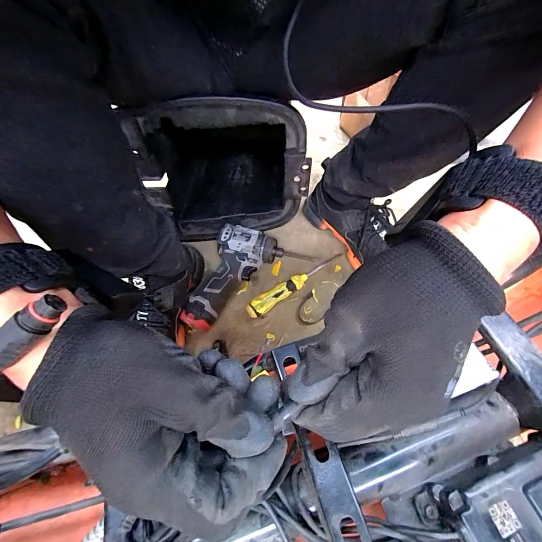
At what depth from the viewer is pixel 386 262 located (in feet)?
0.453

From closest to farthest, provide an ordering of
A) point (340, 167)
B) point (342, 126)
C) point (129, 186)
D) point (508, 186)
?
point (508, 186) → point (129, 186) → point (340, 167) → point (342, 126)

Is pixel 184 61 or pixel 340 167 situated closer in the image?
pixel 184 61

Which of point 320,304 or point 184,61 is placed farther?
point 320,304

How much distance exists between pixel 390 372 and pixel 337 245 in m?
0.439

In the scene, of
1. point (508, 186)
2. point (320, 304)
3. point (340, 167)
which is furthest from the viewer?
point (320, 304)

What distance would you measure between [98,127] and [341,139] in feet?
1.913

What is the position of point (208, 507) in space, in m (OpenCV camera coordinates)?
(-0.027, 0.104, 0.120)

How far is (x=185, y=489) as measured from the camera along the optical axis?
12.0 cm

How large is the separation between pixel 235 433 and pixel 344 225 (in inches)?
15.68

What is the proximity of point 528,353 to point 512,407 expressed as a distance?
0.045 metres

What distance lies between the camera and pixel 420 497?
0.185 m

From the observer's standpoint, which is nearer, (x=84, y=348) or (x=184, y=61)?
(x=84, y=348)

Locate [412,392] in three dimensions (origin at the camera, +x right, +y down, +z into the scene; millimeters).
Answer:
(64, 54, 118)

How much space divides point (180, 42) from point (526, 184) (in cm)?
37.3

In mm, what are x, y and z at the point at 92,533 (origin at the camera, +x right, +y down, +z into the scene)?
(-117, 174, 186)

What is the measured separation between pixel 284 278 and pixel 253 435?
39.7cm

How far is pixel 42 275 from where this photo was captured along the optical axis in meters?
0.165

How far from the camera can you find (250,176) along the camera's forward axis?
0.619 m

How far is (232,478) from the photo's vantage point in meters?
0.131

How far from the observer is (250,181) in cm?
61.2

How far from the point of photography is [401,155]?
339mm

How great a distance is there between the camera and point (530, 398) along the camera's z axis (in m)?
0.193
